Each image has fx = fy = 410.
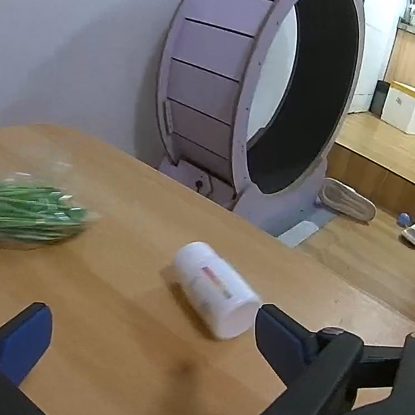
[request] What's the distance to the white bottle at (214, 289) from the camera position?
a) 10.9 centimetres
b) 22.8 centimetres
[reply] b
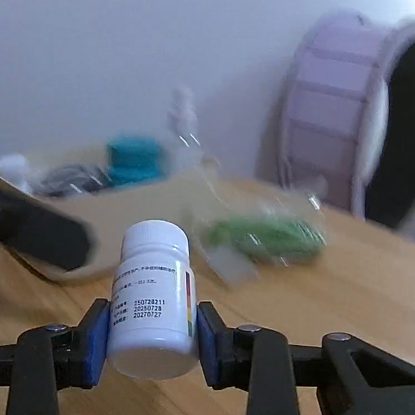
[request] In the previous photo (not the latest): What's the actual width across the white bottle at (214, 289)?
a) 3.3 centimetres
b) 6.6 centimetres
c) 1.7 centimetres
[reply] a
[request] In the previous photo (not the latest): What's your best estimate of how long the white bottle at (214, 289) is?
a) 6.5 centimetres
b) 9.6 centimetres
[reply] a
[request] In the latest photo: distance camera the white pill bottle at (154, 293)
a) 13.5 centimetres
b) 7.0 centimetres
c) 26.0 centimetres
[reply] a
